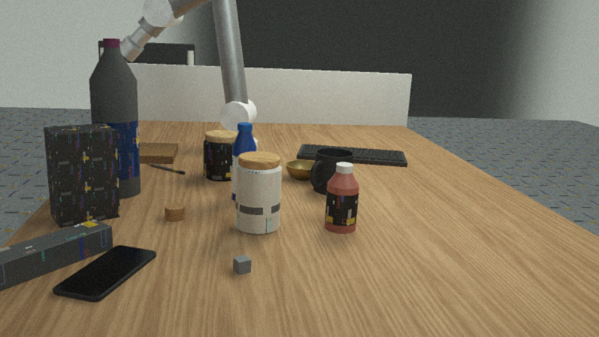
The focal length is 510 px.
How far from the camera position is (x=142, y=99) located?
70.15 inches

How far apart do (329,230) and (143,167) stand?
559 mm

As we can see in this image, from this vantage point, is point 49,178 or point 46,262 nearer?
point 46,262

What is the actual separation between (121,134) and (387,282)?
583 mm

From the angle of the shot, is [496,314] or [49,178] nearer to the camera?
[496,314]

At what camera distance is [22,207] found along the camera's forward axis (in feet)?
8.48

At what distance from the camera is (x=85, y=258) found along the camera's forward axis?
30.03 inches

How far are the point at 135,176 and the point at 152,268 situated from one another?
1.099ft

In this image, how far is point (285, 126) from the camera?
5.972ft

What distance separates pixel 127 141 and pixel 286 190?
0.35 meters

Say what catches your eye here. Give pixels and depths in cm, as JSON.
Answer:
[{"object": "box", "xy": [158, 153], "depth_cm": 129.8}, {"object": "bowl", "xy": [297, 172], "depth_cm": 117.1}, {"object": "cylinder", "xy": [174, 212], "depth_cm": 91.4}, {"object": "keyboard", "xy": [359, 155], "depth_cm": 139.4}]

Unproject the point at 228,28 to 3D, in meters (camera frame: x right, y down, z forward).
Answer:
(-0.188, -0.369, 1.328)

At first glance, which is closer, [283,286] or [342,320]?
[342,320]

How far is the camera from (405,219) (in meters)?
0.99

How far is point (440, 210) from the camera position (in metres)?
1.05

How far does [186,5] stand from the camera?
1360 mm

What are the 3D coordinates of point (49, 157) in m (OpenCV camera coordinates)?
(-0.423, -0.019, 0.864)

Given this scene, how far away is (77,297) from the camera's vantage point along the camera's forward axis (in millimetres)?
653
